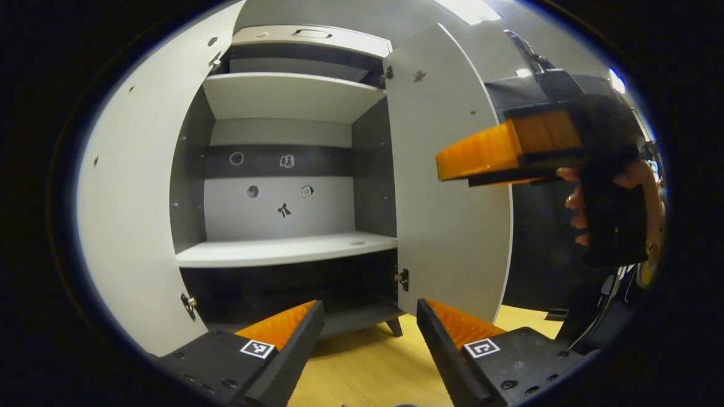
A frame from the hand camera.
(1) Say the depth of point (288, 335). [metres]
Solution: 0.085 metres
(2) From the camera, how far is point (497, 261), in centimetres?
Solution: 22.8 centimetres
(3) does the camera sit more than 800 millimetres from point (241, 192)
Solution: nope
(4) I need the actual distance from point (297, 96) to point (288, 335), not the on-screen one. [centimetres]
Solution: 58.4 centimetres
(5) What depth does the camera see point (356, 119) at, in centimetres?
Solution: 64.0 centimetres
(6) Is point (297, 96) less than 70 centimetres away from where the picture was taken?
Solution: yep
